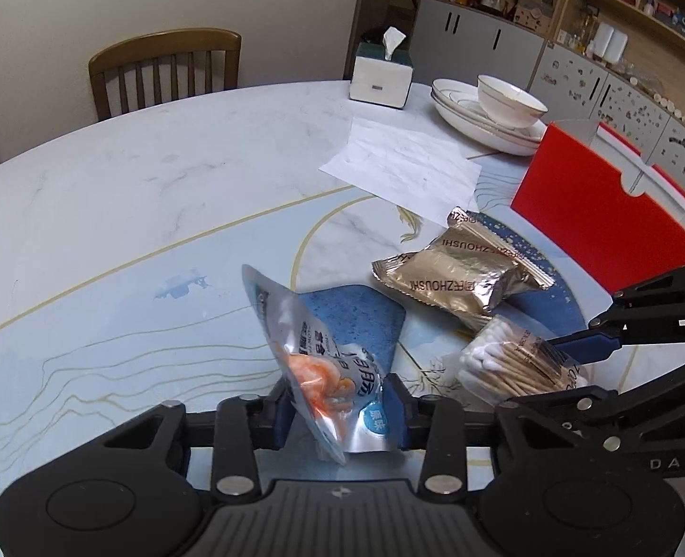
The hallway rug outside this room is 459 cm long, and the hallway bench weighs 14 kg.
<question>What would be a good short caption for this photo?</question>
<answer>A black gripper grasps a small packet at a cluttered table.</answer>
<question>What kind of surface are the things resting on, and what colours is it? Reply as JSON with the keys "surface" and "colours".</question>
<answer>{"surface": "table", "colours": ["white", "blue", "gold"]}</answer>
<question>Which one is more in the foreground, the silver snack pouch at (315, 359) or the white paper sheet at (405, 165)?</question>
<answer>silver snack pouch</answer>
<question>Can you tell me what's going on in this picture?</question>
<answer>A black gripper holds a shiny printed packet over a patterned table that also has a gold wrapper, a pack of cotton swabs, a sheet of paper, dishes and boxes on it.</answer>
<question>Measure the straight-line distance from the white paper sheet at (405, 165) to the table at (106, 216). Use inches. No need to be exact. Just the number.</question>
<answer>12</answer>
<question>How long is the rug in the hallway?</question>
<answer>The hallway rug is 459 cm long.</answer>
